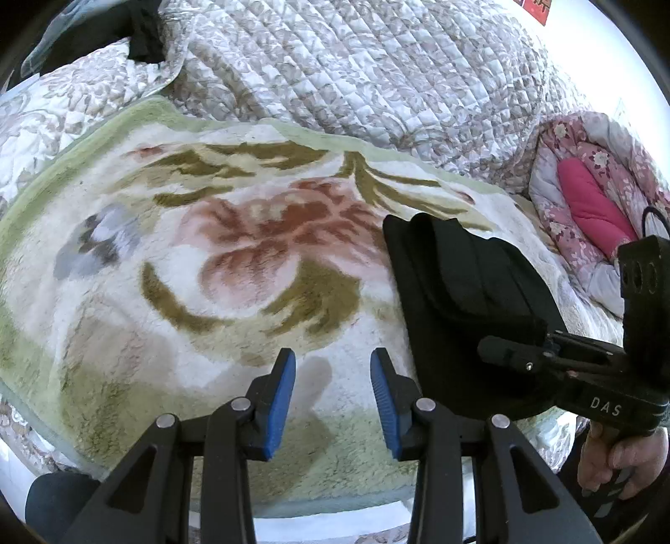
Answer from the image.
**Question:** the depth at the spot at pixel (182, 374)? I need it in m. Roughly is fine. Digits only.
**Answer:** 0.13

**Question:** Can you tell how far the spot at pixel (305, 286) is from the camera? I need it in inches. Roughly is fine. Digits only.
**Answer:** 7

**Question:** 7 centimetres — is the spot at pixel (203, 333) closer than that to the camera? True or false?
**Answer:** False

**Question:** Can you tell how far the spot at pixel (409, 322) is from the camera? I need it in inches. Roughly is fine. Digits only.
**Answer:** 7

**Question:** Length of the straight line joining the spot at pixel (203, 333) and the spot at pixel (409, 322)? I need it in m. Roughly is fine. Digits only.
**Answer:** 0.14

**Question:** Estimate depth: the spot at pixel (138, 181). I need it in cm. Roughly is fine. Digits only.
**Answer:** 18

